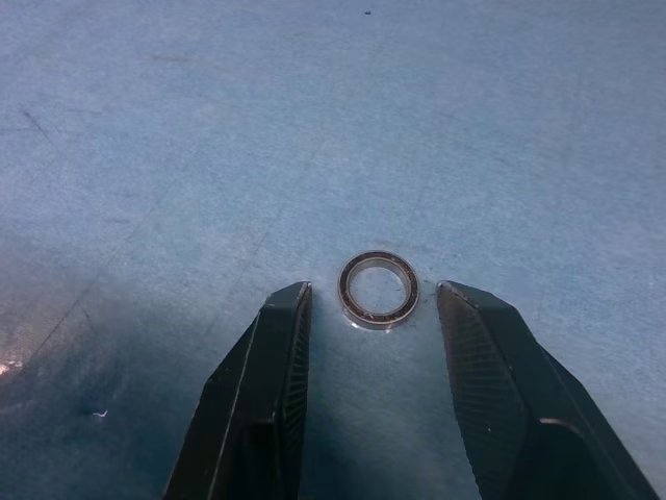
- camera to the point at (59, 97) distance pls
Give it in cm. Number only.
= 15.4
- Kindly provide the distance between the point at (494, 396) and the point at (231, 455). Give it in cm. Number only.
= 4.3
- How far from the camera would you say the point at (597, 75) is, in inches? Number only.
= 6.3
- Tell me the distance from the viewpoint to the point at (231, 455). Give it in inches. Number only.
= 2.2
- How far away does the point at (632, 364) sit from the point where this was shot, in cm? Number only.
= 9.8
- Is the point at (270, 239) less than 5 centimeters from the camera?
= no
